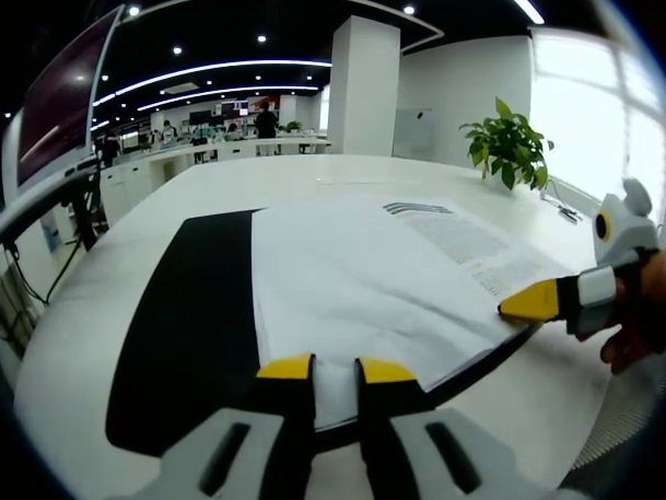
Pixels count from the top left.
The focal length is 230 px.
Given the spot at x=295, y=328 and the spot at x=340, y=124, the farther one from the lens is the spot at x=340, y=124.
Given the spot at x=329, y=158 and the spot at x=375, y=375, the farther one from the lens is the spot at x=329, y=158.
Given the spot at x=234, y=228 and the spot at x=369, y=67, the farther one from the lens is the spot at x=369, y=67.
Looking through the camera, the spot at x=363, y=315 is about 0.150 m away.
